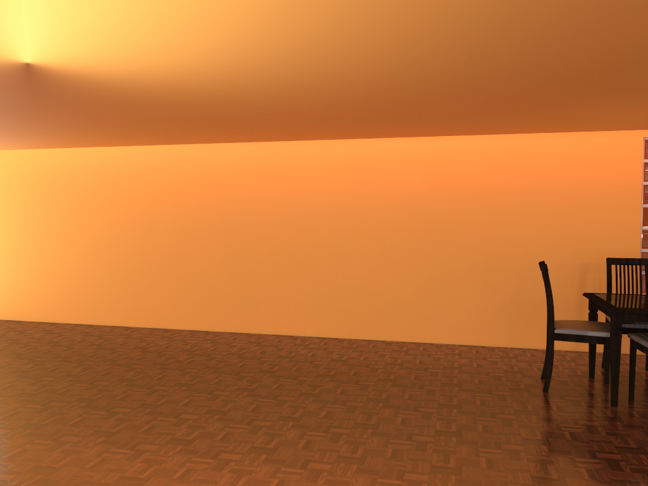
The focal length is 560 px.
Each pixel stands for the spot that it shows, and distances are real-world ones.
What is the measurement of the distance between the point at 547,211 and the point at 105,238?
4.12 metres

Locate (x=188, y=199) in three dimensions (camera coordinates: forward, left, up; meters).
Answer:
(5.34, 1.28, 0.42)

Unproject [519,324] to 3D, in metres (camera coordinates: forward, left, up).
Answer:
(4.67, -1.62, -0.68)

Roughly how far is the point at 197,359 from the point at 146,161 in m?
2.16

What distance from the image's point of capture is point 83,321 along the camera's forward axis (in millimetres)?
5674

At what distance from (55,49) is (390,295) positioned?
11.3 feet

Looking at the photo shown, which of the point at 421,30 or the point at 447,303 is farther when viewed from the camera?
the point at 447,303

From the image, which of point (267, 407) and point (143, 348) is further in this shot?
point (143, 348)

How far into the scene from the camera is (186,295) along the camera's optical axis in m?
5.39

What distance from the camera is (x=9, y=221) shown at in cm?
583

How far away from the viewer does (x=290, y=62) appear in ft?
7.46

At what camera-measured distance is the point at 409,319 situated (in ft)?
16.0

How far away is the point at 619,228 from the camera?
4458 mm

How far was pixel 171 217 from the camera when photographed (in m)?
5.39

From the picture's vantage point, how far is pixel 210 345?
4.76m

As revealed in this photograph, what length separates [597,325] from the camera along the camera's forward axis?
349cm

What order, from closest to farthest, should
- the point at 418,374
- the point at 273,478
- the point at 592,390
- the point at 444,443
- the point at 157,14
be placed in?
the point at 157,14
the point at 273,478
the point at 444,443
the point at 592,390
the point at 418,374

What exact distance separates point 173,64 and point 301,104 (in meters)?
0.94

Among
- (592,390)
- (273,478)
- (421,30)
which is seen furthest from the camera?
(592,390)

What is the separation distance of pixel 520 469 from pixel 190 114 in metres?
2.64

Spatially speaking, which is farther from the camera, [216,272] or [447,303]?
[216,272]

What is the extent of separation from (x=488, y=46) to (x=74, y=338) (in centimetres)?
437

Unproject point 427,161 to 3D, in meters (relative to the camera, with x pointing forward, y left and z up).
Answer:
(4.79, -0.88, 0.70)
